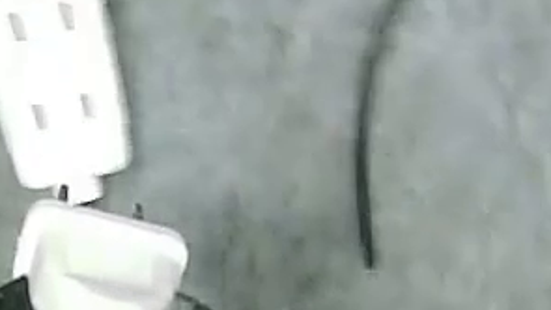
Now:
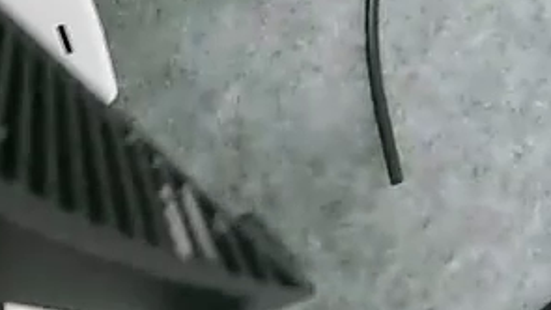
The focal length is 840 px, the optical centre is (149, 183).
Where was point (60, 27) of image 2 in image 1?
[83, 96]
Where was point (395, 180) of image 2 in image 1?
[368, 263]
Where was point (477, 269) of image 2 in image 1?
out of view
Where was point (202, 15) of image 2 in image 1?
[210, 94]
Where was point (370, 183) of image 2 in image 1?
[346, 265]
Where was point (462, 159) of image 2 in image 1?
[430, 252]
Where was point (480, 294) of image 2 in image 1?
out of view
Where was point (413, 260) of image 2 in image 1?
out of view
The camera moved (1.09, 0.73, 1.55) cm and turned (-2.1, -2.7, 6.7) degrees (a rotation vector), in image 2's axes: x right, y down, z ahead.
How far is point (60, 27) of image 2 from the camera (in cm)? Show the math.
Match in image 1: (83, 96)
Lens distortion: small
Without the rotation = (83, 96) rotated by (2.1, 2.7, -6.7) degrees = (111, 71)
Shift in x = 111 - 60 = 51 px
Pixels from centre = 111 - 149 = -38 px
Depth = (focal length · move right - pixels from centre · move ahead) / shift = (840 · 1.09 - (-38) · 1.55) / 51 = (915.6 - (-58.9)) / 51 = 974.5 / 51 = 19.1 cm
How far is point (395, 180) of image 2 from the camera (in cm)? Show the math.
Match in image 1: (368, 263)
Lens distortion: small
Without the rotation = (368, 263) rotated by (2.1, 2.7, -6.7) degrees = (416, 204)
Shift in y = 204 - 180 = 24 px
Pixels from centre = 204 - 183 = 21 px
Depth = (focal length · move down - pixels from centre · move ahead) / shift = (840 · 0.73 - 21 · 1.55) / 24 = (613.2 - 32.55) / 24 = 580.65 / 24 = 24.2 cm
